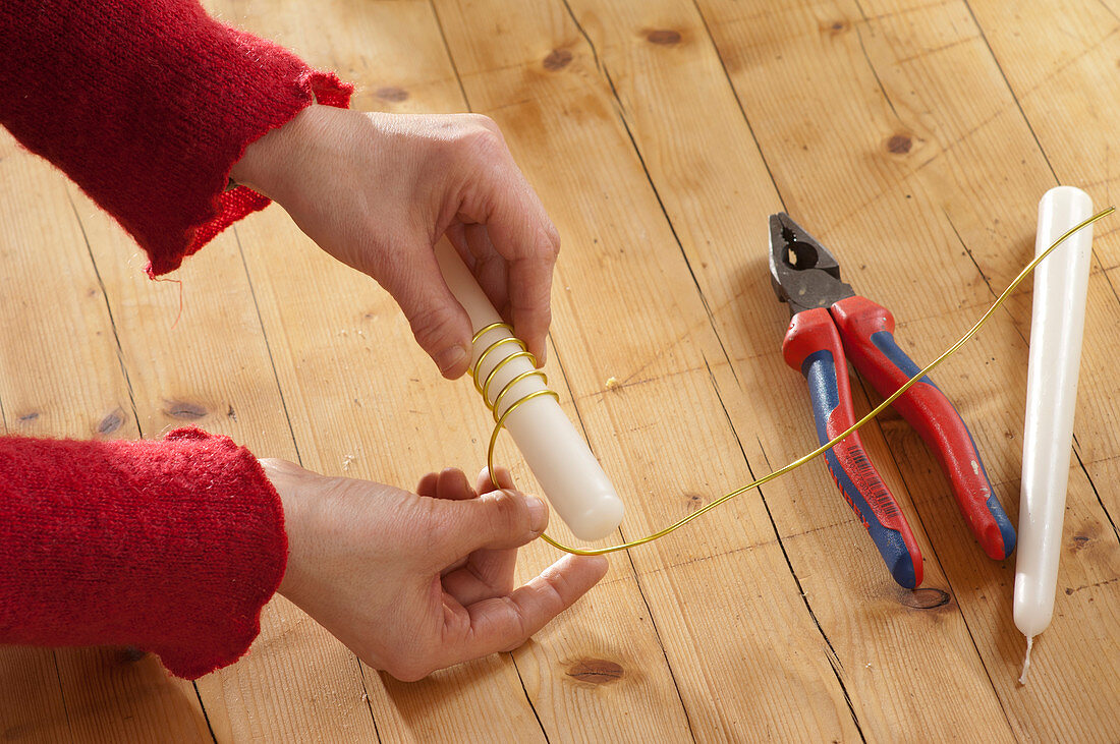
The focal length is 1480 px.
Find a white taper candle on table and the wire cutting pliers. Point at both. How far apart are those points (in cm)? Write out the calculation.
White taper candle on table: at (1049, 404), depth ≈ 61.7 cm
Wire cutting pliers: at (887, 370), depth ≈ 62.7 cm
Offset across the image ≈ 6.6 cm
Depth offset = 62.7 − 61.7 = 1.0 cm
Distance = √(offset across the image² + depth offset²) = √(6.6² + 1.0²) = 6.7 cm
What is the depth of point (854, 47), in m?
0.767
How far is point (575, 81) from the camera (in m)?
0.760
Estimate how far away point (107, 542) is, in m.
0.517
